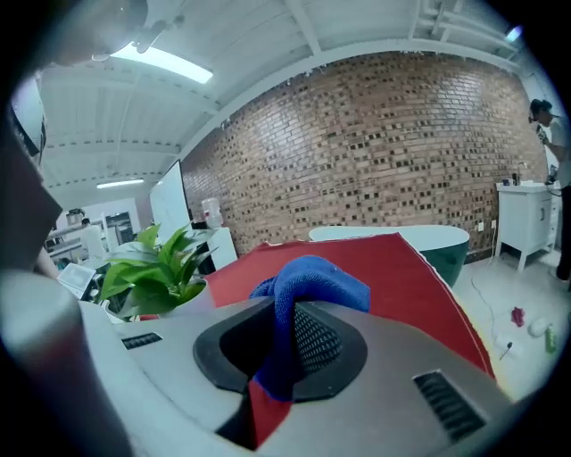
Operator: Distance, the blue cloth at (308, 286) to point (257, 135)?
Robot: That's roughly 7.0 feet.
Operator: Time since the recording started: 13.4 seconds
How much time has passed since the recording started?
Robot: 13.4 seconds have passed since the recording started.
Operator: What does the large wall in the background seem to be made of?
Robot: It seems to be made of bricks in mixed shades of brown and tan.
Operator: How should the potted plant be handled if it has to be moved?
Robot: Hold it by the pot and keep it upright, so the leaves aren't bent or torn.
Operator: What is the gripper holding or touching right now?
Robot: The gripper is holding a blue cloth between its jaws.
Operator: the depth at the blue cloth at (308, 286)?
Robot: The blue cloth at (308, 286) sits about 0.3 feet away.
